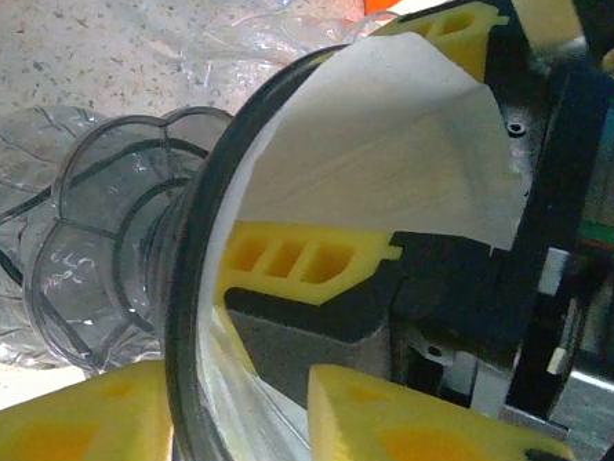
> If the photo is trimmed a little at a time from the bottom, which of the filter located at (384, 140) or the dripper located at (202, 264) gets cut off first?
the dripper
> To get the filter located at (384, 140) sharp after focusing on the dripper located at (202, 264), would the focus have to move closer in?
no
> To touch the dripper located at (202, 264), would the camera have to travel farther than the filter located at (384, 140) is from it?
no
